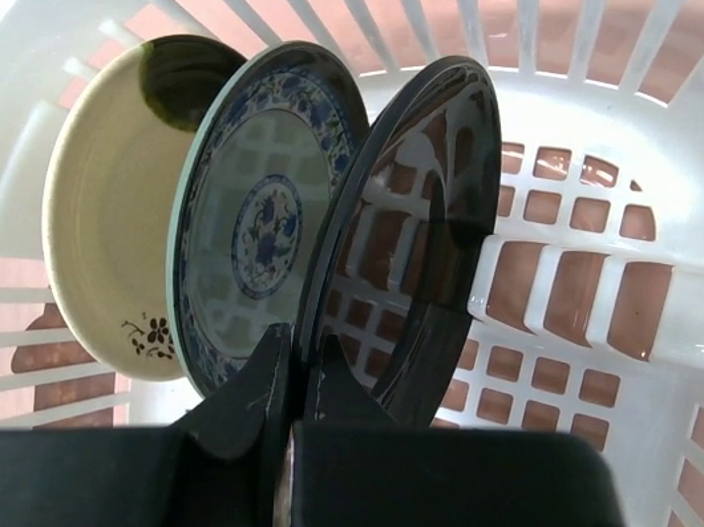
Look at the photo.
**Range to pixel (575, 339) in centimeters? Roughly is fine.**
23 centimeters.

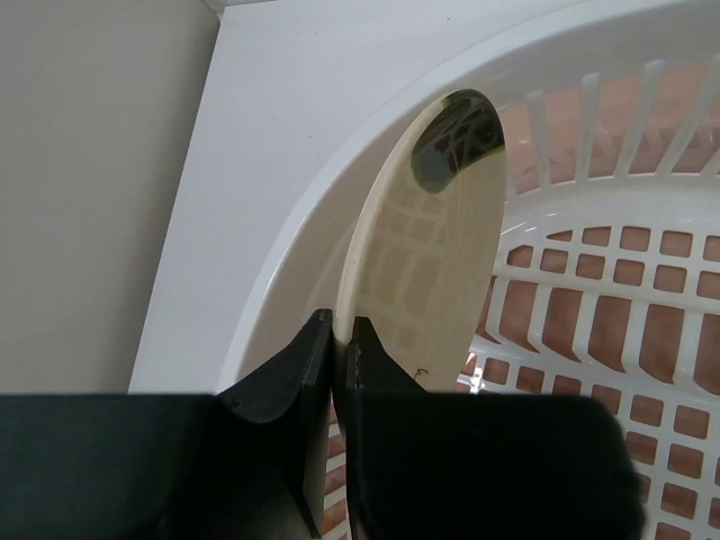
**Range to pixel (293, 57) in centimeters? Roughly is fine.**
42 centimeters.

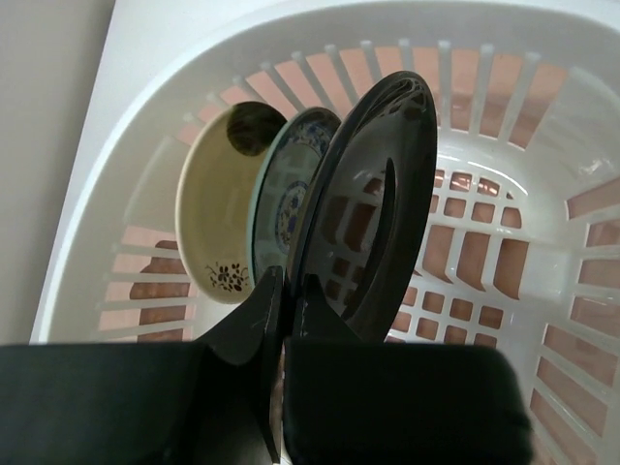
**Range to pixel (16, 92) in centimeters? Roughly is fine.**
44 centimeters.

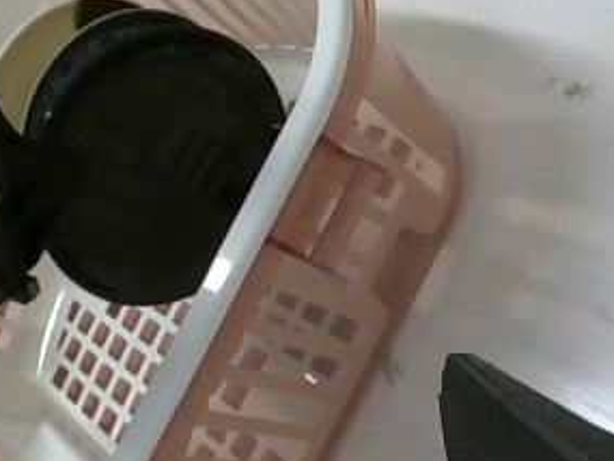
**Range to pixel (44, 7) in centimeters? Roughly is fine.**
51 centimeters.

